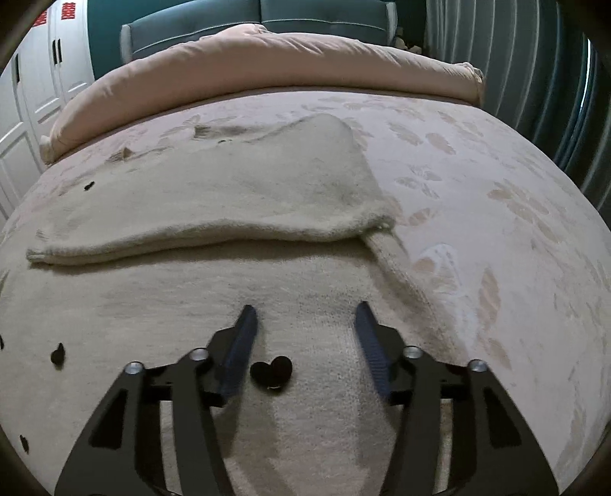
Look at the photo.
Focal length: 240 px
At which pixel can you see a bed, and how far away, in cm? column 497, row 183, 24 centimetres
Point to a cream sweater. column 237, row 198
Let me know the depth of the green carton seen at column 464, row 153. Not in frame.
From this vantage point, how far off is the pink duvet seen at column 267, row 65? 48 centimetres.
Give the pixel coordinates of a black heart. column 272, row 371
